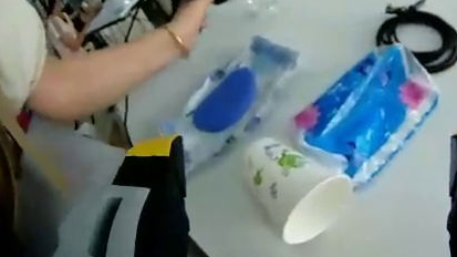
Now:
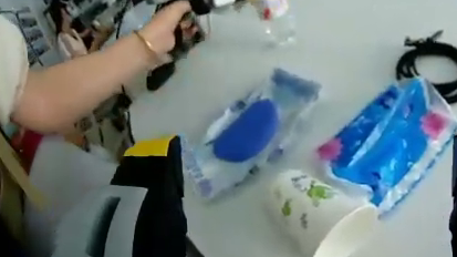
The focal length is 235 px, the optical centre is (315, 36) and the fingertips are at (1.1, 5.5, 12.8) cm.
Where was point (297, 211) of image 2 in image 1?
[267, 180]
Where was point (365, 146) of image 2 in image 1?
[340, 114]
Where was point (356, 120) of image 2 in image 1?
[334, 87]
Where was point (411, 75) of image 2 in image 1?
[390, 43]
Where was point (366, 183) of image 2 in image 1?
[341, 152]
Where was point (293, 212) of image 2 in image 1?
[264, 181]
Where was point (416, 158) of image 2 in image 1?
[394, 129]
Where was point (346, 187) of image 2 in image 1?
[319, 156]
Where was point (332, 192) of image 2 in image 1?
[303, 160]
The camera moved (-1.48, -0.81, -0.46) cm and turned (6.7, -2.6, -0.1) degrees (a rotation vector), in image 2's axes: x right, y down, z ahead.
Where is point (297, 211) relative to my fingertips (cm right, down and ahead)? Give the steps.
In image 1: (267, 180)
Lens distortion: too large to triangulate
Depth by eye ≈ 13.6 cm
Right of the camera ≈ -1.4 cm
Down from the camera ≈ 12.7 cm
Offset = (right, down, depth) − fingertips = (-1.4, 12.7, 13.6) − (1.1, 5.5, 12.8) = (-2.5, 7.2, 0.8) cm
Between the fingers? no
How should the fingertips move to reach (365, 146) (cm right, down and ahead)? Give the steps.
In image 1: (340, 114)
Lens distortion: too large to triangulate
Depth by eye ≈ 18.8 cm
Right of the camera ≈ 4.4 cm
Down from the camera ≈ 9.7 cm
Offset = (right, down, depth) − fingertips = (4.4, 9.7, 18.8) − (1.1, 5.5, 12.8) = (3.3, 4.2, 6.0) cm
Between the fingers? no
